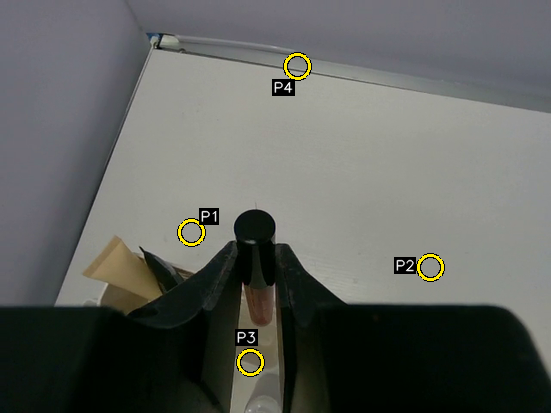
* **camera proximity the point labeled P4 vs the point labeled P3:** The point labeled P3.
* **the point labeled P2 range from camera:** 350 millimetres.
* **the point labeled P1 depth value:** 377 millimetres.
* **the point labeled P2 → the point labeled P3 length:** 209 millimetres.
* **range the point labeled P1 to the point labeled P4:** 251 millimetres.
